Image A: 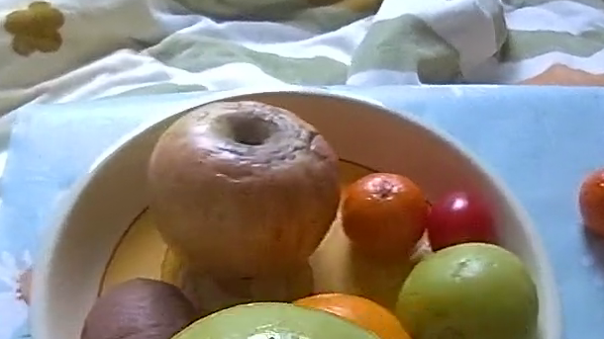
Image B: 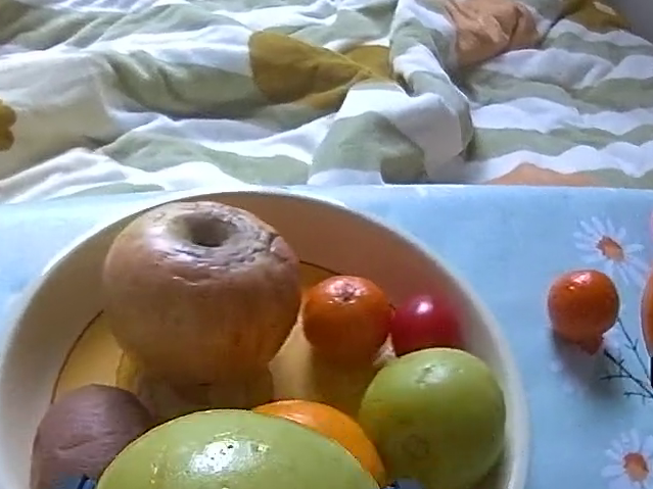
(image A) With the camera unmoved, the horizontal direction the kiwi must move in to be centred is right.
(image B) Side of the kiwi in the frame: left.
